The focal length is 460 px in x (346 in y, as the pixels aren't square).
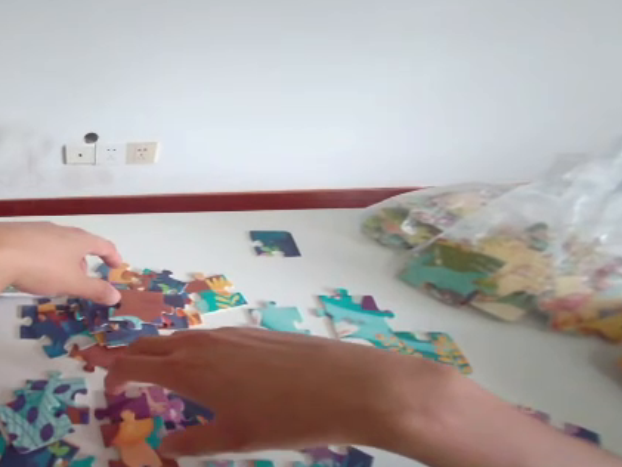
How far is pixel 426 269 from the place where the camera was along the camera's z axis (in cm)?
51.9

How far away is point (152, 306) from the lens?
1.271 ft

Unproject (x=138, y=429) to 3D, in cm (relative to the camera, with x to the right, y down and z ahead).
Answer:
(-10.5, 18.0, 29.8)

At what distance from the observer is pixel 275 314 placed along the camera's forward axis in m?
0.44

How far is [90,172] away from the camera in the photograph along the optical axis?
1267 millimetres

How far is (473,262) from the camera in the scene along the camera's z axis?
0.51 meters

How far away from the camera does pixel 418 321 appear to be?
1.576 feet

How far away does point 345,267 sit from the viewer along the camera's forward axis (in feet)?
1.70

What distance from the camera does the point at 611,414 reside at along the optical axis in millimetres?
463

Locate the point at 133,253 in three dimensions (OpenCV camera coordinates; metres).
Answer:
(-0.159, 0.023, 0.440)

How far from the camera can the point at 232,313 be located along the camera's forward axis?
0.42 metres

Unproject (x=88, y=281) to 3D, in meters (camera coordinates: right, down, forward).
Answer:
(-0.132, 0.040, 0.276)
